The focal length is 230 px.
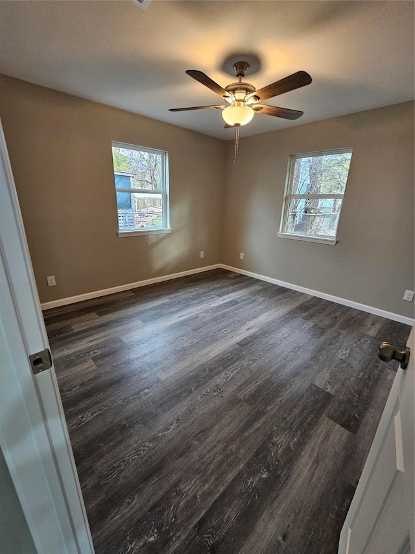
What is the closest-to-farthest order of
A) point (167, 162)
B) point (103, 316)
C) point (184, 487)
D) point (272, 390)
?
point (184, 487) → point (272, 390) → point (103, 316) → point (167, 162)

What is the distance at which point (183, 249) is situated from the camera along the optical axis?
420 centimetres

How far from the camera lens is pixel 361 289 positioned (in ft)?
10.3

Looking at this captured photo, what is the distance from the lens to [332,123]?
119 inches

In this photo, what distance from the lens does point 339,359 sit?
7.11ft

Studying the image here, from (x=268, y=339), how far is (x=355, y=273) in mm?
1683

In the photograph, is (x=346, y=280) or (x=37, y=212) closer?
(x=37, y=212)

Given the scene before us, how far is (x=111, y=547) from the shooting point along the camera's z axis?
965mm

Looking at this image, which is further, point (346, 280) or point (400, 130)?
point (346, 280)

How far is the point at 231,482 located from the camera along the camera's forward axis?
120 centimetres

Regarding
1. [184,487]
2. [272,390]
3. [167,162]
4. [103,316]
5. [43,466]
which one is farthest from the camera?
[167,162]

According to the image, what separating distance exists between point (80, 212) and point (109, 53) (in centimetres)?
166

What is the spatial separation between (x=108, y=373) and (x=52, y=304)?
161 centimetres

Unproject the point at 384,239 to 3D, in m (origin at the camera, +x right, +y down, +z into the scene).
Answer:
(2.15, -0.45, 2.85)

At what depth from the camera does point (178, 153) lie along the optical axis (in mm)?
3672

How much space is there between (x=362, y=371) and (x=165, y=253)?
307 centimetres

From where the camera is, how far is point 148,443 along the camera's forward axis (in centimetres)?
138

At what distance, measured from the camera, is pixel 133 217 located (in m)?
3.49

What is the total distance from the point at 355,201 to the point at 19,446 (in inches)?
143

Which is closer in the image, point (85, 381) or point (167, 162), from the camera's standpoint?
point (85, 381)

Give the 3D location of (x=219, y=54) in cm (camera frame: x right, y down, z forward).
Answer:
(9, -172, 182)

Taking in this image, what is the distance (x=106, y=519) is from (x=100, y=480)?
18 cm

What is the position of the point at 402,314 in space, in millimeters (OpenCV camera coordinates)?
(2378, 459, 2867)
